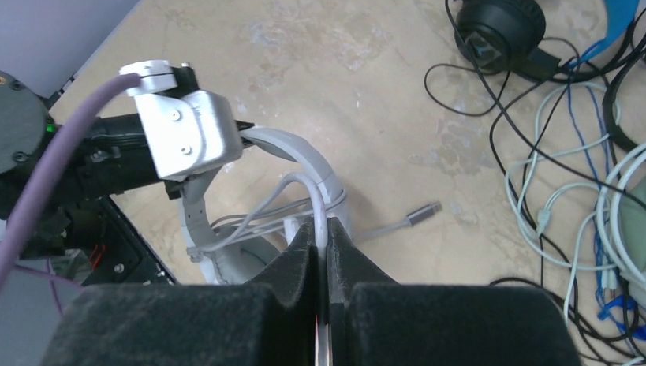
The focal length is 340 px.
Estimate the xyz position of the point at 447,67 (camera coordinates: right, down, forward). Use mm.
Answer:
(171, -159, 469)

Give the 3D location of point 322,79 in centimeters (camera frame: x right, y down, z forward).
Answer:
(-0.1, -15.3, 50.8)

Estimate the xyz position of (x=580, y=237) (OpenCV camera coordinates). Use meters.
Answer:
(0.308, 0.064, 0.400)

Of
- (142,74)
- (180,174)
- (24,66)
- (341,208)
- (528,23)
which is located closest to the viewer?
(142,74)

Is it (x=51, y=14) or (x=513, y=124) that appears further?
(x=51, y=14)

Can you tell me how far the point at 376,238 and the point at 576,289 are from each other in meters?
0.24

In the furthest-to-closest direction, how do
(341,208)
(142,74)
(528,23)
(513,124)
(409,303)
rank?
(513,124) > (528,23) > (341,208) > (142,74) > (409,303)

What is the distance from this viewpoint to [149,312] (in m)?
0.03

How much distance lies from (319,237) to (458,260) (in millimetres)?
374

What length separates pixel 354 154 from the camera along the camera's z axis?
0.48 m

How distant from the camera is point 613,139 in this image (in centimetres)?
40.6

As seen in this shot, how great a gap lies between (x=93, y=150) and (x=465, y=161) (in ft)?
1.34

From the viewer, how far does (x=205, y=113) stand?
7.51 inches

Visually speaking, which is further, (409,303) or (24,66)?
(24,66)

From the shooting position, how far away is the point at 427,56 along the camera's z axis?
47.7 centimetres

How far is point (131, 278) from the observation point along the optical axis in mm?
532

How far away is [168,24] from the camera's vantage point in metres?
0.58

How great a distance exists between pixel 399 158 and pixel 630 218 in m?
0.25

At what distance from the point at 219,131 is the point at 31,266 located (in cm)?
59.7

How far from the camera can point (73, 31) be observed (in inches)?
23.66

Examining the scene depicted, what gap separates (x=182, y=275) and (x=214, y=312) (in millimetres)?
544

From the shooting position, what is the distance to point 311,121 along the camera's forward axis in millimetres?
503

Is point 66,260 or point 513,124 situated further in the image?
point 66,260
